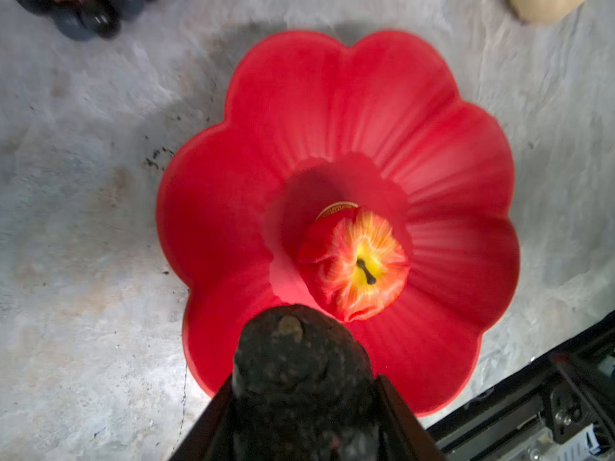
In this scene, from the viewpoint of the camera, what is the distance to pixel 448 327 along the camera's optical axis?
0.208 m

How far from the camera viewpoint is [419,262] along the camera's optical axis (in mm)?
233

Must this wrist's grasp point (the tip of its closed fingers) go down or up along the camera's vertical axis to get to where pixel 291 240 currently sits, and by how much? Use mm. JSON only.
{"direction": "up", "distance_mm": 46}

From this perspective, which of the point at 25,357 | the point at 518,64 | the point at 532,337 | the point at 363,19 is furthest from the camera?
the point at 532,337

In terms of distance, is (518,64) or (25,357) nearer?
(25,357)

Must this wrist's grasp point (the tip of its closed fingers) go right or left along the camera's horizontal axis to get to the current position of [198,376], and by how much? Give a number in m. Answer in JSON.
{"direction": "left", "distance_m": 0.058}

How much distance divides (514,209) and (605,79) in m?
0.183

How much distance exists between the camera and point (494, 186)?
20.2 centimetres

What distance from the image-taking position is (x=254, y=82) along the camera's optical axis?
0.148 meters

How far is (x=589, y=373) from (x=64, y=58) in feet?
1.048

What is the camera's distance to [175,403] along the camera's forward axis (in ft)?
0.607

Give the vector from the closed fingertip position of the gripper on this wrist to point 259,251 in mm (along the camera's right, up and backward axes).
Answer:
(-34, 38, -99)

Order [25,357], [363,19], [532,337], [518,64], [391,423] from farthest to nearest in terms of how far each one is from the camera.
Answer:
[532,337]
[518,64]
[363,19]
[25,357]
[391,423]

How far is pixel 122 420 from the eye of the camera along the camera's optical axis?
17.6 cm

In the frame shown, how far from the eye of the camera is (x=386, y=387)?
0.082 meters

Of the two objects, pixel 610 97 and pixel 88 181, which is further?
pixel 610 97

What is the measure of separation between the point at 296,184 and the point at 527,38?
0.904 ft

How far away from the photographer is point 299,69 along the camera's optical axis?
158 mm

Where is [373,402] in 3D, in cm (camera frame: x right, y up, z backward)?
(2.1, -5.1, -8.1)

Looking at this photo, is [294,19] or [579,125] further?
[579,125]

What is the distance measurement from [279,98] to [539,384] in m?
0.388

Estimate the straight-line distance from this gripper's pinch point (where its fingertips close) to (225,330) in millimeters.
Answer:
83

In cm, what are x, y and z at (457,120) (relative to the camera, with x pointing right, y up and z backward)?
(10.9, 7.4, -19.2)

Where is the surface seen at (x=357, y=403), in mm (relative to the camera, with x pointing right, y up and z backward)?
(14, -47, -73)

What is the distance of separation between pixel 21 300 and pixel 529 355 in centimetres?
45.2

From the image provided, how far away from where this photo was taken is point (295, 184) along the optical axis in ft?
0.662

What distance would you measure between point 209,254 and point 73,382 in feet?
0.415
